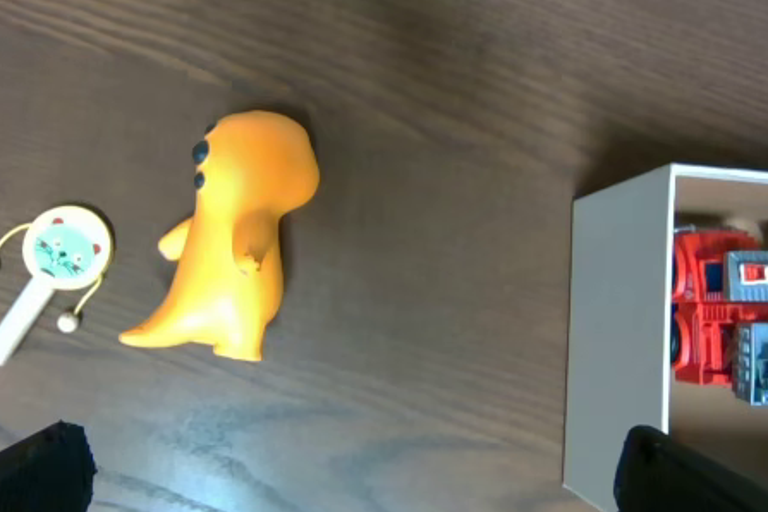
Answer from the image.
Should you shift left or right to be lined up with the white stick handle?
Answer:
Left.
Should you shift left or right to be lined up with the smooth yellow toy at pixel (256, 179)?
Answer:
Left.
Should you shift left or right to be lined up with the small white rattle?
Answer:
Left.
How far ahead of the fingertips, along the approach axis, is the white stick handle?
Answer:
Around 21.2cm.
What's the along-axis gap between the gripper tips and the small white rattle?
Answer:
Around 23.3cm.
